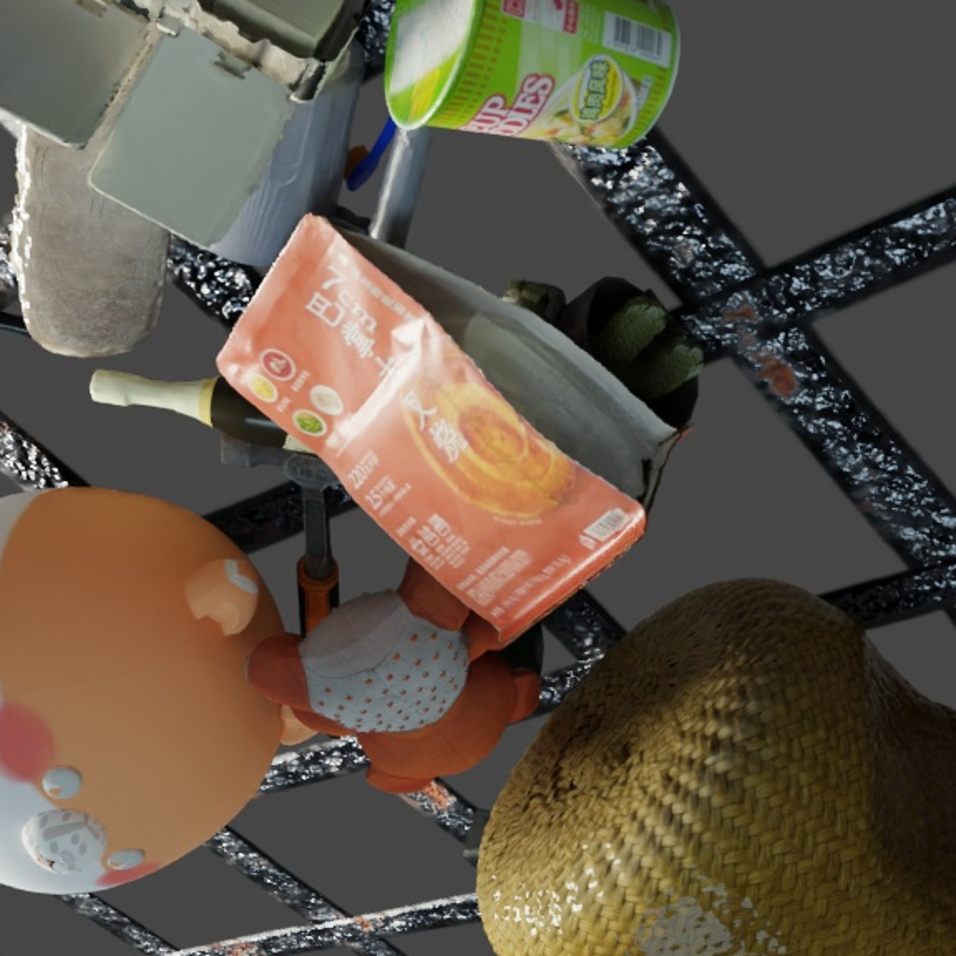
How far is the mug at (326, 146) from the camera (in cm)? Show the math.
Edge pixels: (358, 46), (226, 260)
Real span ≈ 12.5 cm
Apparent span = √((358 − 226)² + (260 − 46)²) = 251 px
Focal length ≈ 1520 px
Depth = focal length × real span / apparent span = 1520 × 12.5 / 251 = 75.7 cm
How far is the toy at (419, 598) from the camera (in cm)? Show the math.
Edge pixels: (326, 614), (476, 765)
Real span ≈ 13.1 cm
Apparent span = √((476 − 326)² + (765 − 614)²) = 213 px
Depth = focal length × real span / apparent span = 1520 × 13.1 / 213 = 93.5 cm
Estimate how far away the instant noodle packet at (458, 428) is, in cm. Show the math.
Edge pixels: (281, 251), (615, 560)
Real span ≈ 23.5 cm
Apparent span = √((615 − 281)² + (560 − 251)²) = 455 px
Depth = focal length × real span / apparent span = 1520 × 23.5 / 455 = 78.5 cm
